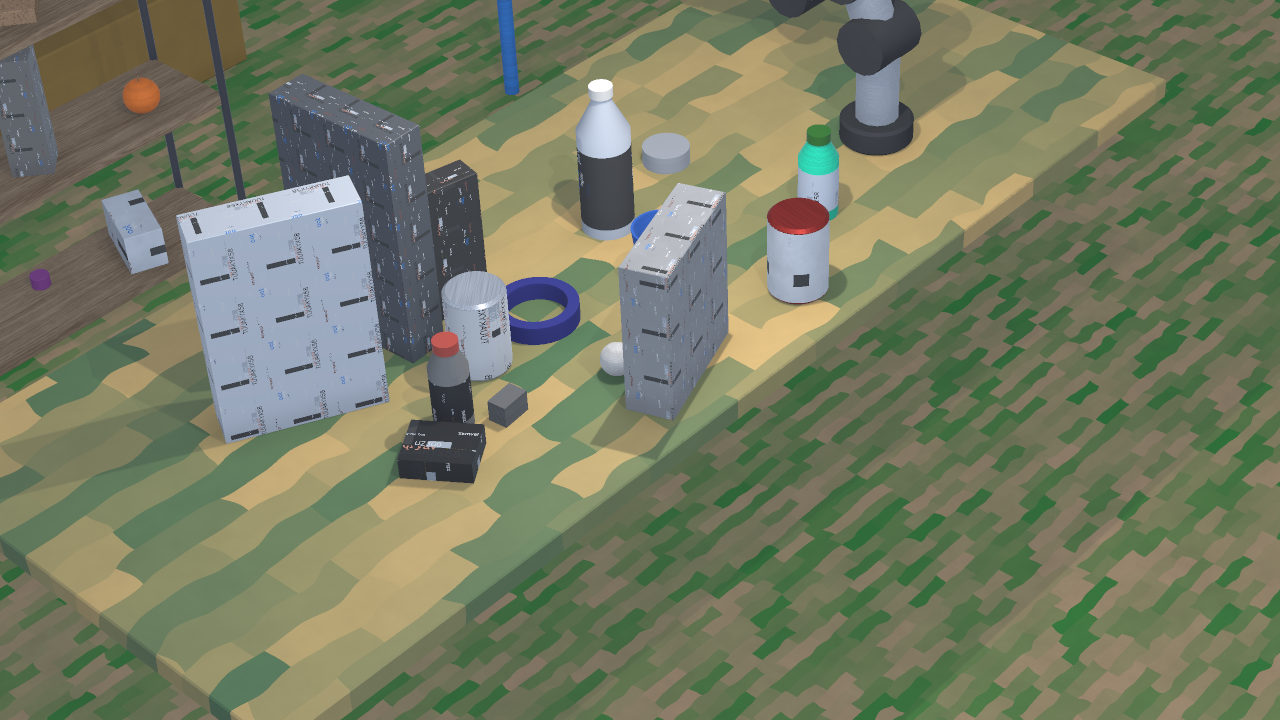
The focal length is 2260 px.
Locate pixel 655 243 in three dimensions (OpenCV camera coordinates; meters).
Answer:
(0.017, -0.128, 2.482)

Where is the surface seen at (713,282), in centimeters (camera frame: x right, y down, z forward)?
(8.4, -8.8, 258.4)

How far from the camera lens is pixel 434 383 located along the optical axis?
2.511 m

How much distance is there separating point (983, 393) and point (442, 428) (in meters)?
1.310

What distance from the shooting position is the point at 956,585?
3246mm

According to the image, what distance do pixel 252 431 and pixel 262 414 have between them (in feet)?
0.082

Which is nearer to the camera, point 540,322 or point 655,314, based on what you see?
point 655,314

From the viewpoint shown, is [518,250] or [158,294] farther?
[158,294]

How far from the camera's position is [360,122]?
2507 mm

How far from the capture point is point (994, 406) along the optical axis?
3.555 meters

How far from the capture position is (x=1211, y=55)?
4351 millimetres

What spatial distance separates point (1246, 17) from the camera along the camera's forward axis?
445.7 centimetres

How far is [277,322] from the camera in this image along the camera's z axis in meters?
2.482

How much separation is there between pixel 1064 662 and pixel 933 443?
19.23 inches

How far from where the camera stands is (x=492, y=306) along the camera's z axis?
2564 millimetres

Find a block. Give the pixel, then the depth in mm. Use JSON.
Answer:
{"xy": [507, 405], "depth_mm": 2546}

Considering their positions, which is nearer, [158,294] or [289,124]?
[289,124]

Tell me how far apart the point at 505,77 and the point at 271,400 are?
1876 mm
